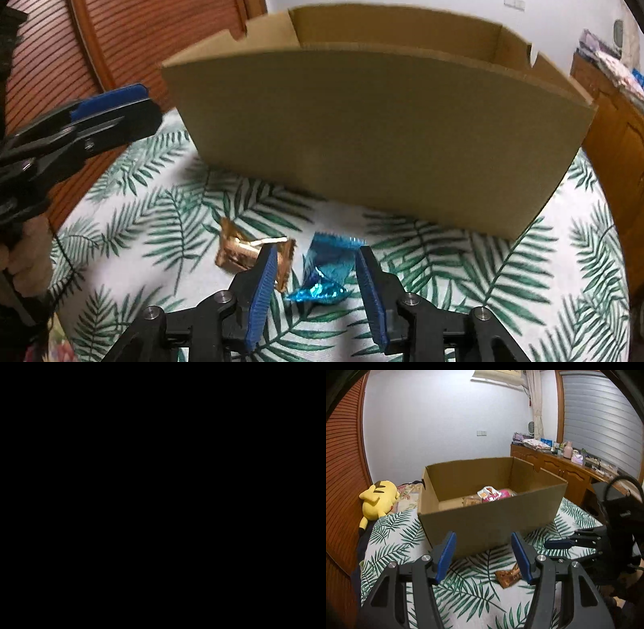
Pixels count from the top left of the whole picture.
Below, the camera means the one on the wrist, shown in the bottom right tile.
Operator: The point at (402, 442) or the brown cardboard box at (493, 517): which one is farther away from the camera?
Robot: point at (402, 442)
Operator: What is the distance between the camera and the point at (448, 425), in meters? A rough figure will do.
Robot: 1.52
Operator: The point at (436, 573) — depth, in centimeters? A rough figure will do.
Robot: 7
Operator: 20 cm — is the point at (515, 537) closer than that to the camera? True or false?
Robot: True.
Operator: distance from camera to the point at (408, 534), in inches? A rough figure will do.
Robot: 10
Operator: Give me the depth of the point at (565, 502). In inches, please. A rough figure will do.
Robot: 15
